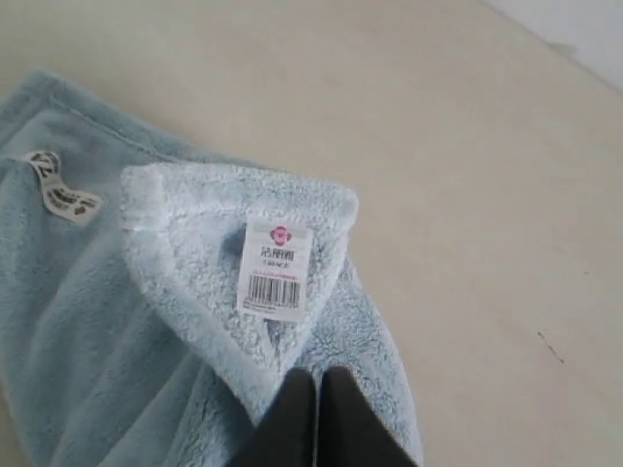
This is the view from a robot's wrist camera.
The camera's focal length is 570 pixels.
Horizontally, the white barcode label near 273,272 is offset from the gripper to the left.
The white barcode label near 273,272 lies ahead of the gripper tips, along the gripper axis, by 0.132 metres.
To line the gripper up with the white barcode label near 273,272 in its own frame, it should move 0.020 metres to the left and 0.022 metres down.
